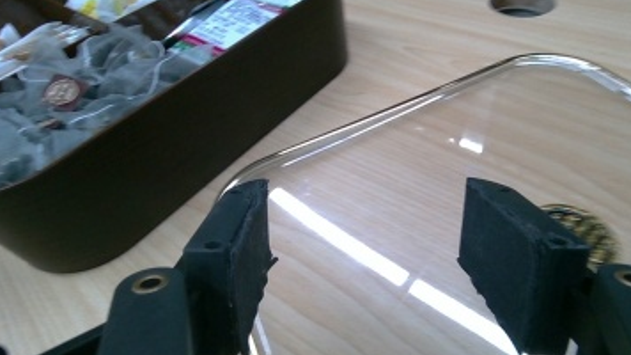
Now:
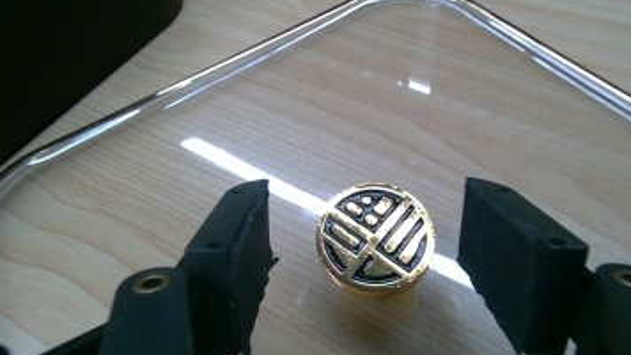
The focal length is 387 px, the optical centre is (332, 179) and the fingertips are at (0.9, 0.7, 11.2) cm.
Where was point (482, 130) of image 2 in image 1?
[628, 176]
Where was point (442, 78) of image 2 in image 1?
[585, 132]
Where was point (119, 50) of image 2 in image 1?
[304, 90]
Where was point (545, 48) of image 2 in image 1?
out of view
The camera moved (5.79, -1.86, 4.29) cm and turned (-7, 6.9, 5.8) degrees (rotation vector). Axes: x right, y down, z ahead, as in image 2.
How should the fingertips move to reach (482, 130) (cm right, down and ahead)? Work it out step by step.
Same point in image 1: (628, 176)
Lens distortion: small
Corrected for the turn = (628, 176) rotated by (7, -6.9, -5.8) degrees = (559, 105)
Shift in x = 559 − 482 = 77 px
Pixels from centre = 559 − 332 = 227 px
Depth = (focal length × move right − pixels from centre × move ahead) ÷ shift = (387 × 5.79 − 227 × 4.29) ÷ 77 = (2240.73 − 973.83) ÷ 77 = 1266.9 ÷ 77 = 16.5 cm
Right of the camera = (x − centre x) × depth ÷ focal length = (482 − 332) × 16.5 ÷ 387 = 6.4 cm
Down from the camera = (y − centre y) × depth ÷ focal length = (130 − 179) × 16.5 ÷ 387 = -2.1 cm
Offset = (right, down, depth) − fingertips = (6.4, -2.1, 16.5) − (0.9, 0.7, 11.2) = (5.5, -2.8, 5.3) cm
Is that point where the fingertips would close? no
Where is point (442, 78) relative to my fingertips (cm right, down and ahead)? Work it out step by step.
Same point in image 1: (585, 132)
Lens distortion: small
Corrected for the turn = (585, 132) rotated by (7, -6.9, -5.8) degrees = (521, 66)
Shift in x = 521 − 442 = 79 px
Pixels from centre = 521 − 332 = 189 px
Depth = (focal length × move right − pixels from centre × move ahead) ÷ shift = (387 × 5.79 − 189 × 4.29) ÷ 79 = (2240.73 − 810.81) ÷ 79 = 1429.92 ÷ 79 = 18.1 cm
Right of the camera = (x − centre x) × depth ÷ focal length = (442 − 332) × 18.1 ÷ 387 = 5.1 cm
Down from the camera = (y − centre y) × depth ÷ focal length = (78 − 179) × 18.1 ÷ 387 = -4.7 cm
Offset = (right, down, depth) − fingertips = (5.1, -4.7, 18.1) − (0.9, 0.7, 11.2) = (4.2, -5.4, 6.9) cm
Is that point where the fingertips would close? no
